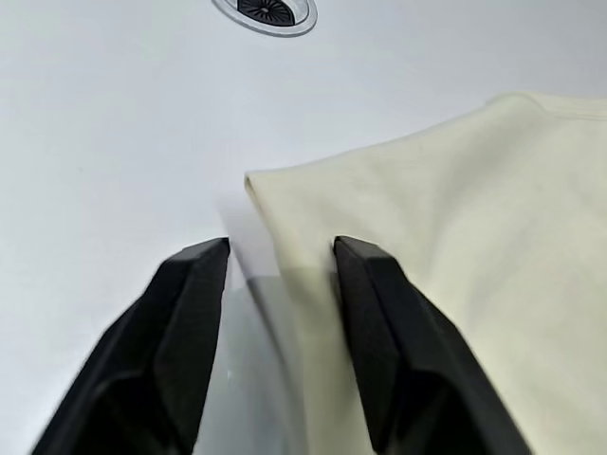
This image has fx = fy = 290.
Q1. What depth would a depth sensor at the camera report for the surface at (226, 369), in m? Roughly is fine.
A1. 0.09 m

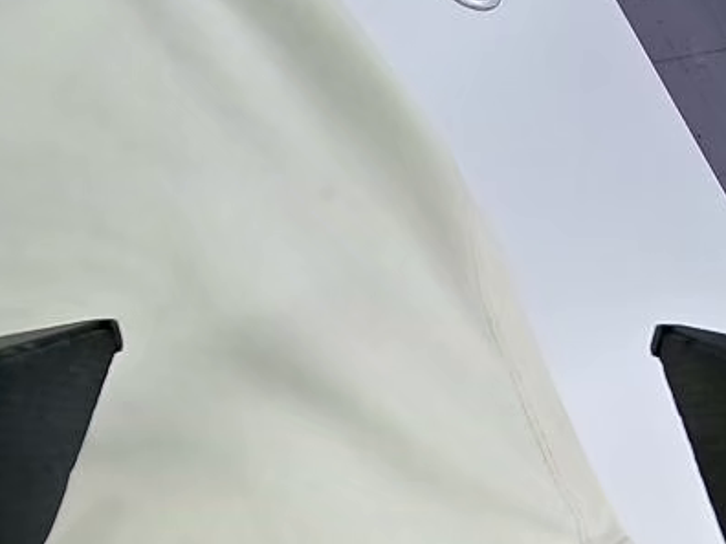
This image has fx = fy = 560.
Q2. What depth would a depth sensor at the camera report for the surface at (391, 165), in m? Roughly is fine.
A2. 0.22 m

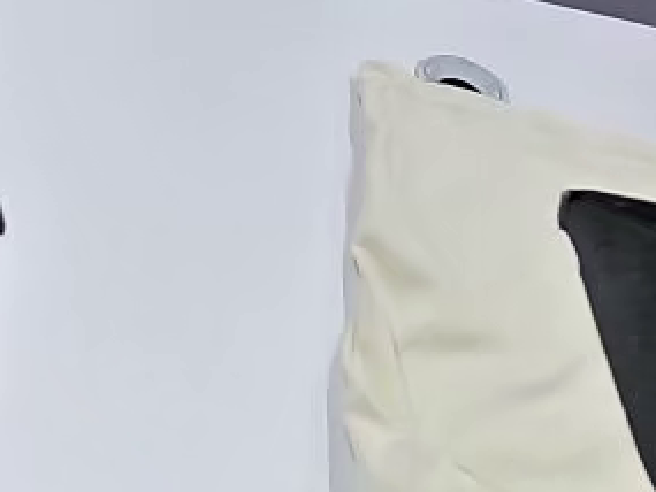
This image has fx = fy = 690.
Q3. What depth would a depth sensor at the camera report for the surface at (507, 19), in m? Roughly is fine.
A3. 0.52 m

